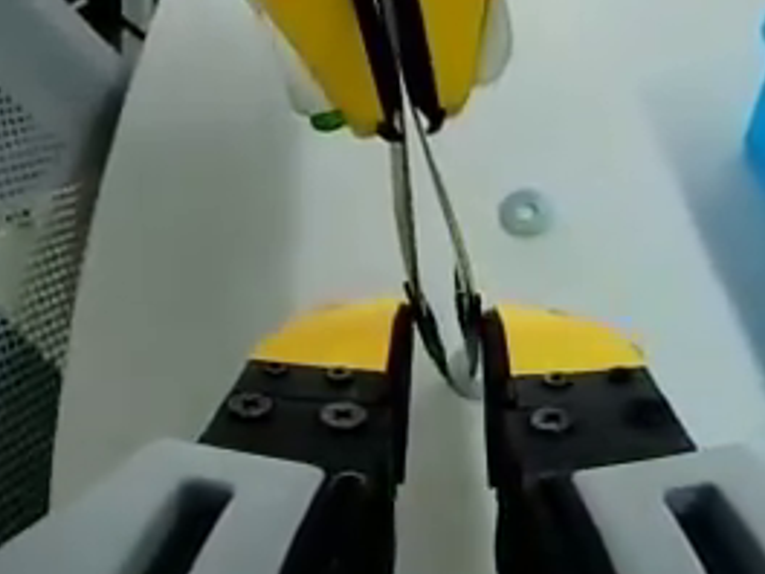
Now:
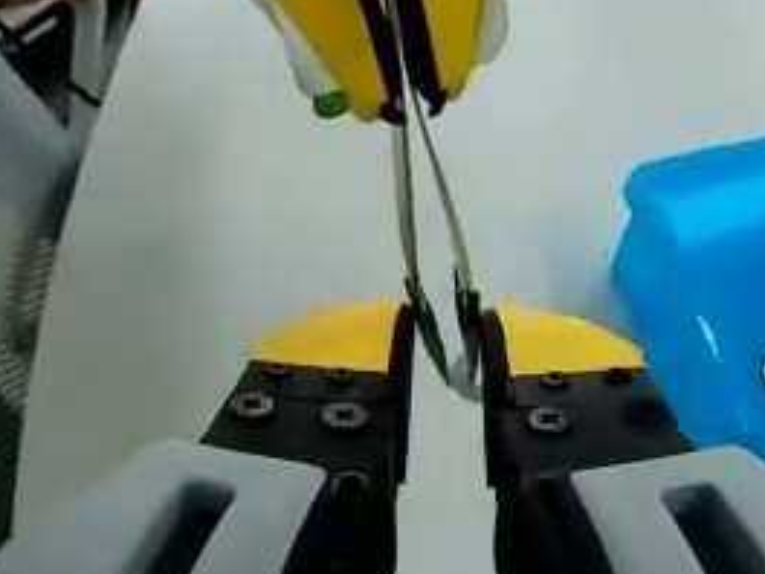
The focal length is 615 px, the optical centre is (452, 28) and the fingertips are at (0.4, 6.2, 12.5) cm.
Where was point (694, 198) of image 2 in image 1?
out of view
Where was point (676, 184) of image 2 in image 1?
out of view
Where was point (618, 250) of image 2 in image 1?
[755, 112]
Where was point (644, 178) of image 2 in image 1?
out of view
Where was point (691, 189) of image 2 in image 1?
out of view
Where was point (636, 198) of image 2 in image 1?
out of view
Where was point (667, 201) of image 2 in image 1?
out of view
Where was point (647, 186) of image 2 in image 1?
out of view
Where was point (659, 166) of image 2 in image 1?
out of view
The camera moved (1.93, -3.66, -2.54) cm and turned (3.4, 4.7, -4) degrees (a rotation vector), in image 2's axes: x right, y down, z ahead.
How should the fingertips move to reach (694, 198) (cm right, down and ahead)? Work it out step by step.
Match in image 1: out of view, so can't triangulate
Depth ≈ 20.6 cm
Right of the camera ≈ 8.8 cm
Down from the camera ≈ 6.2 cm
Offset = (right, down, depth) - fingertips = (8.8, 6.2, 20.6) - (0.4, 6.2, 12.5) = (8.4, 0.0, 8.1) cm
Between the fingers? no
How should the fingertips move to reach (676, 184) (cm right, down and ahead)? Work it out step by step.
Match in image 1: out of view, so can't triangulate
Depth ≈ 19.7 cm
Right of the camera ≈ 7.7 cm
Down from the camera ≈ 5.3 cm
Offset = (right, down, depth) - fingertips = (7.7, 5.3, 19.7) - (0.4, 6.2, 12.5) = (7.3, -0.9, 7.2) cm
Between the fingers? no
